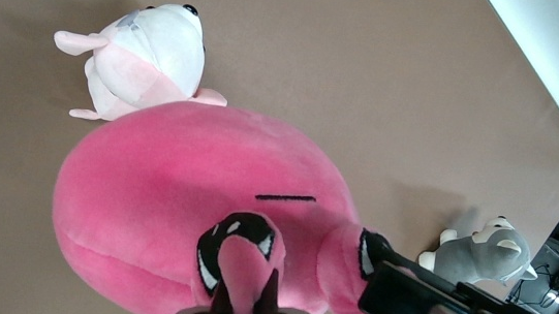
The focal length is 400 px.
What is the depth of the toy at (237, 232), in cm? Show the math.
Actual size ≈ 15.1 cm
Endpoints: (63, 254), (357, 218)
Apparent size = √((357 - 63)² + (254 - 218)²) = 296 px
Depth = focal length · actual size / apparent size = 400 · 15.1 / 296 = 20.4 cm
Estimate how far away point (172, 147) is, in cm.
20.5
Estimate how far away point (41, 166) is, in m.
0.499
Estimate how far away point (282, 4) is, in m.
0.568
